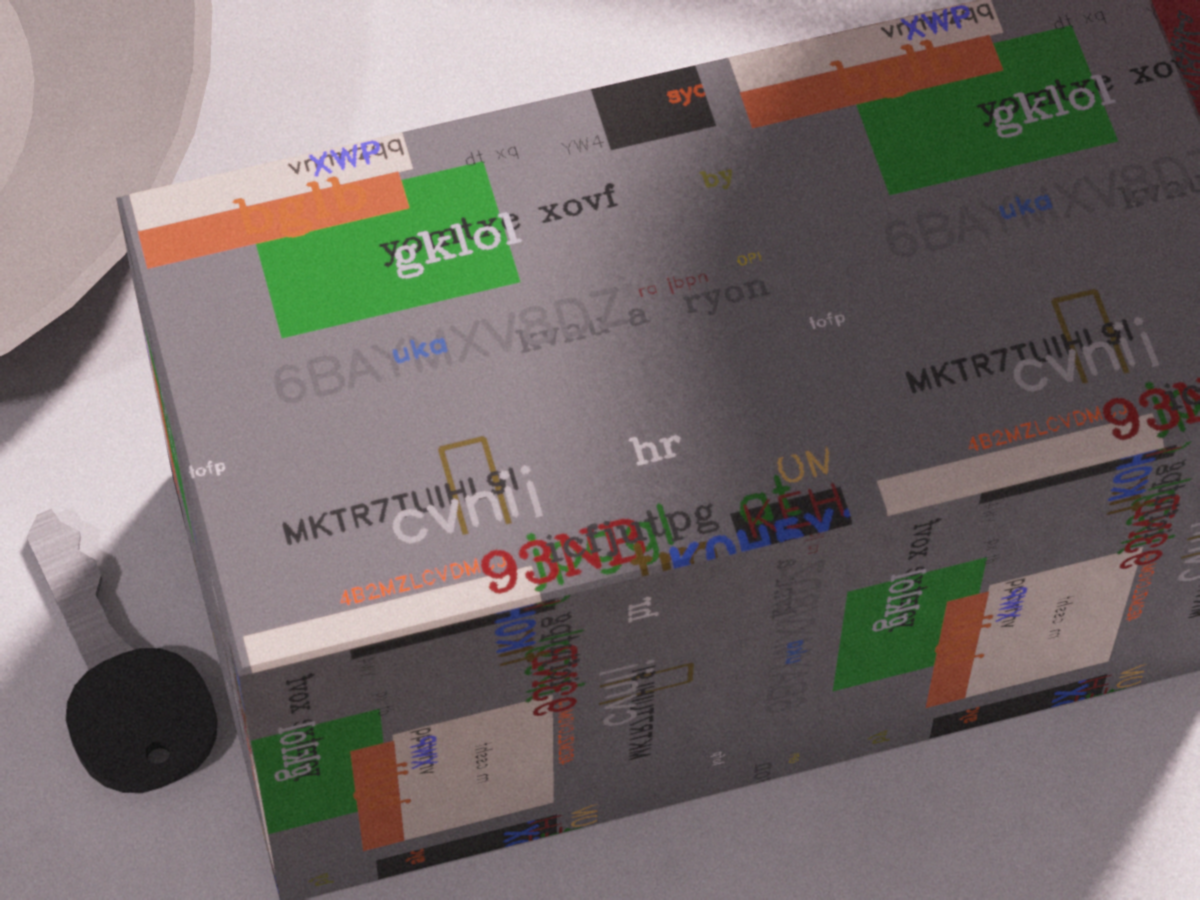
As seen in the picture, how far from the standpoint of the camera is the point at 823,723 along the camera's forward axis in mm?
604

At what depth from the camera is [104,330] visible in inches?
25.92

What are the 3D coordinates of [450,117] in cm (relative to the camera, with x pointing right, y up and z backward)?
(-2.7, 5.9, -67.9)

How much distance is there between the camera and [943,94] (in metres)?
0.575

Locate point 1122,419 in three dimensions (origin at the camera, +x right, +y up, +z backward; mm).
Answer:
(75, 4, -549)

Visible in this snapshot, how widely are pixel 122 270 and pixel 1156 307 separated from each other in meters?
0.196

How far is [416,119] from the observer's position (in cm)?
67.9

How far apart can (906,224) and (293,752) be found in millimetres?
119

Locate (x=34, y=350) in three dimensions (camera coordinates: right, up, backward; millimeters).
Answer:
(-98, 17, -656)

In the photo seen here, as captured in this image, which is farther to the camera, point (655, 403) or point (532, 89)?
point (532, 89)

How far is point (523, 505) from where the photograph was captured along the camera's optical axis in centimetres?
54.2

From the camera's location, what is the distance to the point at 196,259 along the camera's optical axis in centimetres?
56.1

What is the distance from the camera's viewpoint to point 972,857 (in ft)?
2.015

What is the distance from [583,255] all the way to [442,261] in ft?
0.068

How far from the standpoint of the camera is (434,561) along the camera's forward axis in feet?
1.765

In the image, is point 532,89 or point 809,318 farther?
point 532,89

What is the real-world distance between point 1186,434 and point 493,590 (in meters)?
0.103

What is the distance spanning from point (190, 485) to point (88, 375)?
11.5 cm

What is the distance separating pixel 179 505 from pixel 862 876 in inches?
5.17

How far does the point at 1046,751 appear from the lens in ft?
2.044
